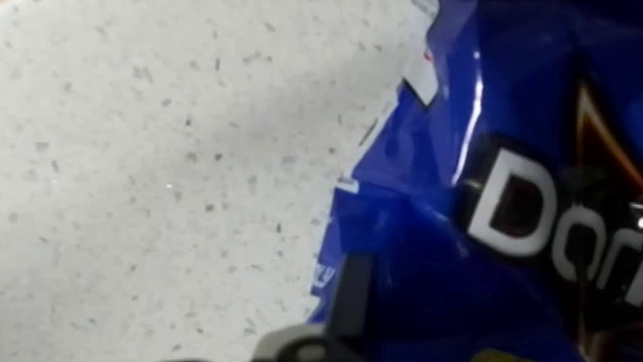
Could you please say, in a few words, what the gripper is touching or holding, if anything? Possibly the blue bag's edge
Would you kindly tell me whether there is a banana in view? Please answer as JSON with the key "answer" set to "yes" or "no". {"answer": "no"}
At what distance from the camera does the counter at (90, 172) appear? 22.3 cm
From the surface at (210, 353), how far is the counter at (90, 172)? 6.4 cm
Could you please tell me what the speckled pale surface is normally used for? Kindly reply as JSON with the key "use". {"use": "setting things down on"}
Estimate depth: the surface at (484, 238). 13.8 cm
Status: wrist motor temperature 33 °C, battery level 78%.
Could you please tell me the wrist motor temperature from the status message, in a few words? 33 °C
